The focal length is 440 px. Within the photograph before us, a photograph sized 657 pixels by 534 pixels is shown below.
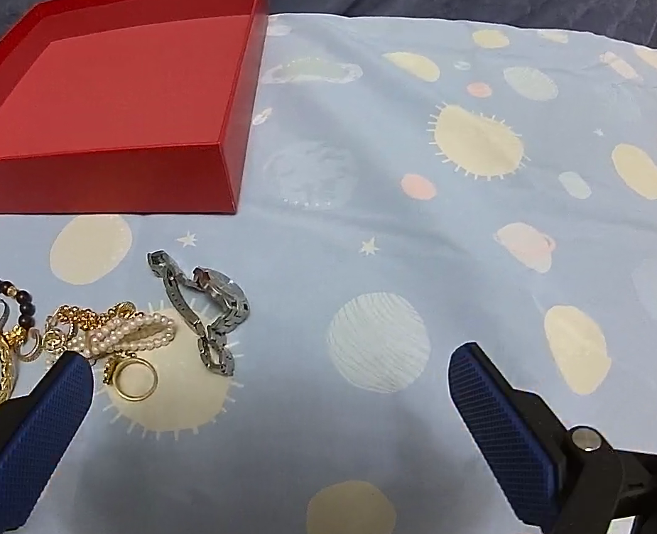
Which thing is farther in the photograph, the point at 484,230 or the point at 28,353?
the point at 484,230

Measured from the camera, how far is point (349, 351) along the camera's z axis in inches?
7.55

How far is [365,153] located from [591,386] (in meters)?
0.181

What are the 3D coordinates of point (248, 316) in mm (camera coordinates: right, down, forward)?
(-37, 23, 199)

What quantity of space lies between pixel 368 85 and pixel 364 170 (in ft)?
0.275

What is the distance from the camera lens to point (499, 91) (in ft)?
0.977

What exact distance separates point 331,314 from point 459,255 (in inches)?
2.88

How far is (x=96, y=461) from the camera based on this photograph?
6.14 inches

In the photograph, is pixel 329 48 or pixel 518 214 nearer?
pixel 518 214

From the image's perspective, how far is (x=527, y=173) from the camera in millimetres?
251

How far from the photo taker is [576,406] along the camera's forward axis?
175 millimetres

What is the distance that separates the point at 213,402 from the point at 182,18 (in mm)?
345

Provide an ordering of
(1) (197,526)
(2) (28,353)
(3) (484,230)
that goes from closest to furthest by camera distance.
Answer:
(1) (197,526) → (2) (28,353) → (3) (484,230)

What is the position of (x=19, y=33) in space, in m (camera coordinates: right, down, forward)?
(-0.284, -0.215, 0.289)

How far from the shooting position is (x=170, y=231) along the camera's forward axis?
22.2 cm

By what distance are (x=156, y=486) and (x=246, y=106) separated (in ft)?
0.679

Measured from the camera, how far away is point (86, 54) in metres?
0.322

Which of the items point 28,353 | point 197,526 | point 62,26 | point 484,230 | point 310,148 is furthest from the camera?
point 62,26

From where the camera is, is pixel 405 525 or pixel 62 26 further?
pixel 62 26

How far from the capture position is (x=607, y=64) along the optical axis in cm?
33.2

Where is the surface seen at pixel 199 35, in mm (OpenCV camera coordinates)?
(-108, -200, 328)

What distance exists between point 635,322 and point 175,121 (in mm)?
311

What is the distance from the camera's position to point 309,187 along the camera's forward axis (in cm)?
24.0
